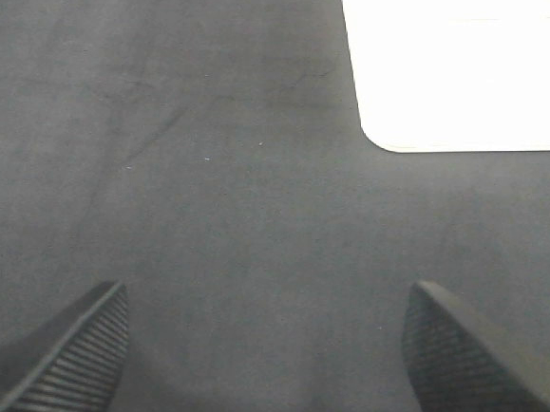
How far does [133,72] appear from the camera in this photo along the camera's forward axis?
45.9 centimetres

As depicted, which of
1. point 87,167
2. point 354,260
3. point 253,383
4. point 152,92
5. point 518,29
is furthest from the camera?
point 518,29

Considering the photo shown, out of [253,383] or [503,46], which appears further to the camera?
[503,46]

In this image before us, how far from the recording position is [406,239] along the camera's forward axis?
0.367 meters

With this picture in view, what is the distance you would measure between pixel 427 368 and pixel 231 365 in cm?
22.8

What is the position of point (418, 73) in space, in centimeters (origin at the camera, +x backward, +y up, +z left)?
(-46.0, 12.8, -13.8)

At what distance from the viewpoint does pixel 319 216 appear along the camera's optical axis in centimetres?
37.7

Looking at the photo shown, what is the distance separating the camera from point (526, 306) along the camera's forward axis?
341 millimetres

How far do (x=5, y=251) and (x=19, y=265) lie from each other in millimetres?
18

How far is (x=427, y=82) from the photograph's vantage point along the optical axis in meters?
0.454

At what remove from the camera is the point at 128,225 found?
37.1 centimetres

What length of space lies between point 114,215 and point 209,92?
151 mm

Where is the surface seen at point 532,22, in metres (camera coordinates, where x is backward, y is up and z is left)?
(-0.501, 0.193, -0.269)

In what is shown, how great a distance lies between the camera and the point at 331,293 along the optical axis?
0.344 meters

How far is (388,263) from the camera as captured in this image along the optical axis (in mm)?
357

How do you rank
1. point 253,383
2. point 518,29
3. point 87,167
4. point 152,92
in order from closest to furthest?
point 253,383 → point 87,167 → point 152,92 → point 518,29

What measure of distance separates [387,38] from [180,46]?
211 millimetres

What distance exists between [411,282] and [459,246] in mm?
50

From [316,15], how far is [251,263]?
29.7 cm

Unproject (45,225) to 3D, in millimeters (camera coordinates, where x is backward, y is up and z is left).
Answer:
(-370, -15, 179)

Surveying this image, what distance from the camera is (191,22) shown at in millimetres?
500

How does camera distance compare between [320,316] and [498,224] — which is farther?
[498,224]

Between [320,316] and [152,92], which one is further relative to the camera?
[152,92]
